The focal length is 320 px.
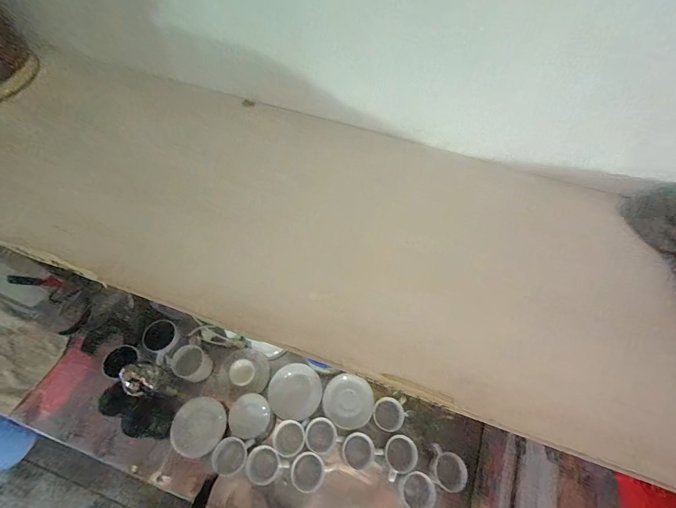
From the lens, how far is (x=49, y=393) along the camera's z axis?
97.6cm

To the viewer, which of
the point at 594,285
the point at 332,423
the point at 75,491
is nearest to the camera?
the point at 594,285

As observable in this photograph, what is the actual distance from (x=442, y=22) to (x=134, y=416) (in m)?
1.213

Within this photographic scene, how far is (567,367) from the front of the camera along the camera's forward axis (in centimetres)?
36.1

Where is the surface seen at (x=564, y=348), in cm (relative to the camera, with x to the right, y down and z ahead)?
(25.9, 10.8, 36.7)

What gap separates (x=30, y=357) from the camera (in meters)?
0.991

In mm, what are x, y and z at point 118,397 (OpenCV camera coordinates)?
(-567, 371, 826)

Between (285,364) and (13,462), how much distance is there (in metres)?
1.464

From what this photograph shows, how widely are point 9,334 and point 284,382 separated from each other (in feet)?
2.982

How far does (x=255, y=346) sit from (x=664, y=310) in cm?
94.3

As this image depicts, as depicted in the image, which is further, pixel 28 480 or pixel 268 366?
pixel 28 480

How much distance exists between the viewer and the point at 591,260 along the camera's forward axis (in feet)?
1.184

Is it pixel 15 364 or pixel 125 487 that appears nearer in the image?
pixel 15 364

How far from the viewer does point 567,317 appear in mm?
370

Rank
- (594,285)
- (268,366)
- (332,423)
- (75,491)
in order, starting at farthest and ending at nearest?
(75,491)
(268,366)
(332,423)
(594,285)

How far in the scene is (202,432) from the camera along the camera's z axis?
2.976 ft

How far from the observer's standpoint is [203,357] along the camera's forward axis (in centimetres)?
97.2

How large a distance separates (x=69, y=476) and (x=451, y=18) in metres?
2.237

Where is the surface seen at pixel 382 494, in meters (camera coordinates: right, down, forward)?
(0.125, 0.668, 0.890)

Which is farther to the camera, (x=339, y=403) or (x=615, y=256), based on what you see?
(x=339, y=403)

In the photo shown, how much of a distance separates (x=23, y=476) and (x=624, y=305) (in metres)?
2.291

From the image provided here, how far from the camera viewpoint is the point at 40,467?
1.485 metres

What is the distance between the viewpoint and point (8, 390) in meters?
0.951
